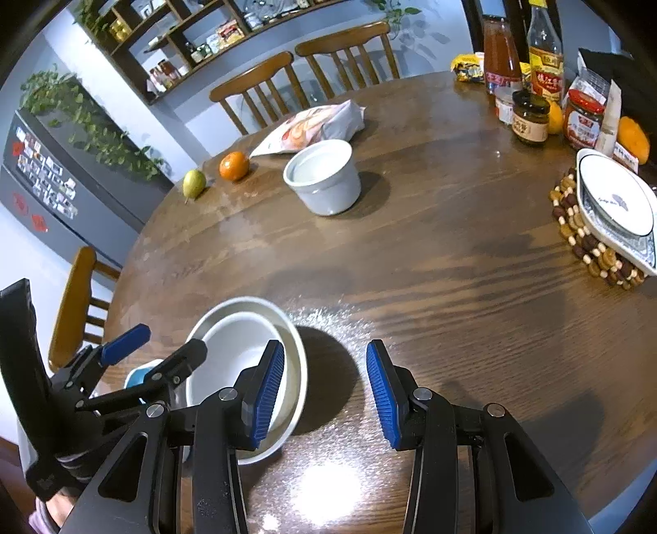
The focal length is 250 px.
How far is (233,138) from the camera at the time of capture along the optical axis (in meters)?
1.308

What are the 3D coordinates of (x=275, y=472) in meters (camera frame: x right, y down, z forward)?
(-0.047, 0.177, 0.183)

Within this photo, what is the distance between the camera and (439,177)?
27.1 centimetres

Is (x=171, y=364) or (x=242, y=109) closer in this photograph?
(x=171, y=364)

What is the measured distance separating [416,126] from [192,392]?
472mm

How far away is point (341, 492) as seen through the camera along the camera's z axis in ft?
0.512

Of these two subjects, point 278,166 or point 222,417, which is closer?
point 222,417

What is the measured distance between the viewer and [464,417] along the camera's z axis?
0.069 metres

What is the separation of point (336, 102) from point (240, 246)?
1.388 feet

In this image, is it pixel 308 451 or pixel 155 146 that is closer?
pixel 308 451

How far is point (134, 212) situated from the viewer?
1.053 m

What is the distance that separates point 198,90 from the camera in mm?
977

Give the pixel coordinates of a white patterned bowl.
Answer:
(616, 201)

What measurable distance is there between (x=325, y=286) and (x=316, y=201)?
0.099m

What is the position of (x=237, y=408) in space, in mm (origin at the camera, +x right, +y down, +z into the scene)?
(-30, 43, 73)

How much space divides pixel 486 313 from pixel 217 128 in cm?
161.3

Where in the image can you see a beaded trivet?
[583,242]

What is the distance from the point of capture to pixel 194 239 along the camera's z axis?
1.371 ft

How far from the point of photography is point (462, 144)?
285 millimetres
